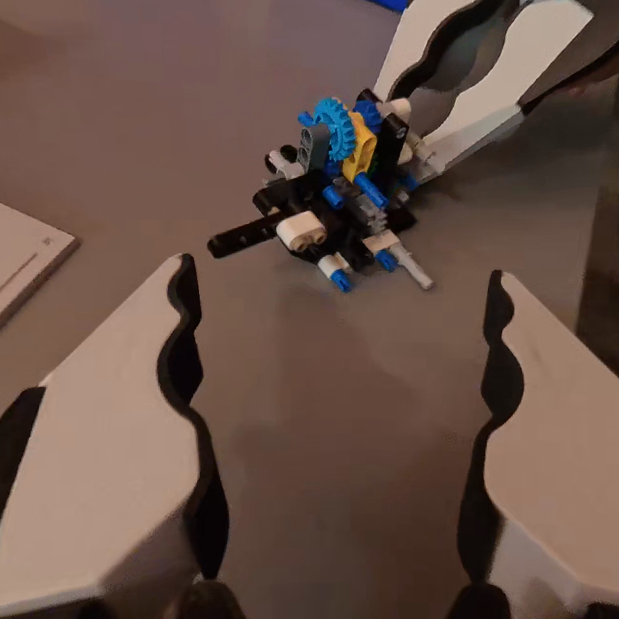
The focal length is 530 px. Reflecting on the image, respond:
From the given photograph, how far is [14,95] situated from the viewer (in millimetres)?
254

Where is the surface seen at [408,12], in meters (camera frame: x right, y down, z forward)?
(0.045, -0.131, 0.233)

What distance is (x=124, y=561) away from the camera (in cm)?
6.6

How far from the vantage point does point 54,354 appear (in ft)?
0.61

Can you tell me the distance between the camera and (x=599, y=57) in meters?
0.19

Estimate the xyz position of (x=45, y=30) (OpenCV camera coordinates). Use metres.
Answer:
(-0.131, -0.141, 0.284)

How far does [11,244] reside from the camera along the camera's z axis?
205mm

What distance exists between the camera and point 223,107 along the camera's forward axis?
27.2cm

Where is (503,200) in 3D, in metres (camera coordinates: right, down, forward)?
(0.101, -0.056, 0.265)

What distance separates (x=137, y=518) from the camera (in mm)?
71

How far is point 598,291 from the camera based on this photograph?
122.0 centimetres

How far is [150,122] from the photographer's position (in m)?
0.26
